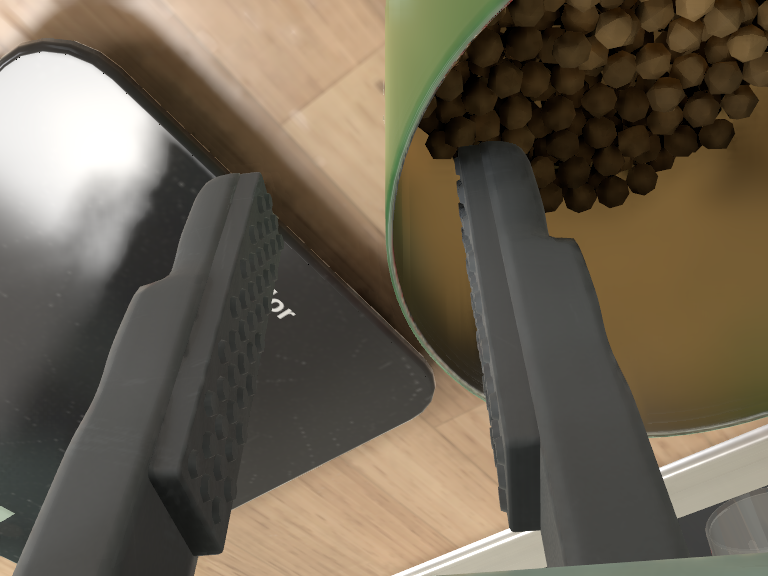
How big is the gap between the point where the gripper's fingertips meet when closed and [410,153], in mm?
37

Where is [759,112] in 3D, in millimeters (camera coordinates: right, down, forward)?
(92, -43, 175)

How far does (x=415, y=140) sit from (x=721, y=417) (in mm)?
94

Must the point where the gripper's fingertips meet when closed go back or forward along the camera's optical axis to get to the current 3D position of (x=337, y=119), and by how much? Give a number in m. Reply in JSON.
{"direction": "forward", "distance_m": 0.071}

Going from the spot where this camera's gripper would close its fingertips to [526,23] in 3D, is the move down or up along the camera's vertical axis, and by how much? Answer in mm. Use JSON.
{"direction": "up", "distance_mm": 34}

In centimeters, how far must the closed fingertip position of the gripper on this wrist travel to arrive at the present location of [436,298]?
3.0

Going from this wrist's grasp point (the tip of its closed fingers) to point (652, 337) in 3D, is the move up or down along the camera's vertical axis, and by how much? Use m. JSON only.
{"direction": "down", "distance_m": 0.036}

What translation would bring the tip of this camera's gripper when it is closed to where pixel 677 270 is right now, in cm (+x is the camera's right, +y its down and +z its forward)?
(7.2, 2.1, 3.5)

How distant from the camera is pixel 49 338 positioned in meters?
0.233

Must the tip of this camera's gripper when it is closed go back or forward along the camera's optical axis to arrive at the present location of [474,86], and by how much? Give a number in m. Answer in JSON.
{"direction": "forward", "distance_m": 0.039}

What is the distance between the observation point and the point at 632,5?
0.166 metres

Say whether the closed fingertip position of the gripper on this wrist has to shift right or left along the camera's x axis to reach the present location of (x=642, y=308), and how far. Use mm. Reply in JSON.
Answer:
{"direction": "right", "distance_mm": 62}

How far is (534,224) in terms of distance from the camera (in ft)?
0.312

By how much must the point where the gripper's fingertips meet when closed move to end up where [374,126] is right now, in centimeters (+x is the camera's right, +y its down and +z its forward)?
(0.0, -2.2, 7.2)

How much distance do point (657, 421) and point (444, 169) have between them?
0.085 meters

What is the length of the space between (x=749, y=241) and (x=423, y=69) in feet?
0.328

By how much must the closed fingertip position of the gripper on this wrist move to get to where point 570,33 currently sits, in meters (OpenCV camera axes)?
(0.044, -0.032, 0.025)

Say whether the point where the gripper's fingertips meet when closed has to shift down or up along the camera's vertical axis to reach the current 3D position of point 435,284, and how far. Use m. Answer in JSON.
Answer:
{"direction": "down", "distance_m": 0.024}

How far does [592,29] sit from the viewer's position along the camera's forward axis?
16.3 cm

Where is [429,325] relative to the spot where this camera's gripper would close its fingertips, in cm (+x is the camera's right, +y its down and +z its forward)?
(1.1, 3.1, -0.6)
